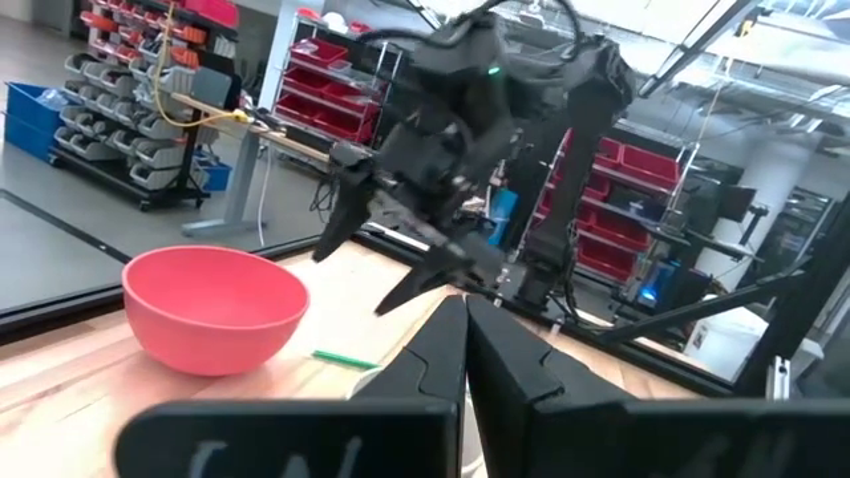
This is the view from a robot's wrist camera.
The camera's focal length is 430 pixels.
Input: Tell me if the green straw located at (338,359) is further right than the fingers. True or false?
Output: False
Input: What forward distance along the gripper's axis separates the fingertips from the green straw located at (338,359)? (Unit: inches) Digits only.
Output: 11.3
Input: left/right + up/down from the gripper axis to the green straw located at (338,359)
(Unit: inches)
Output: left 4.2 and down 8.4
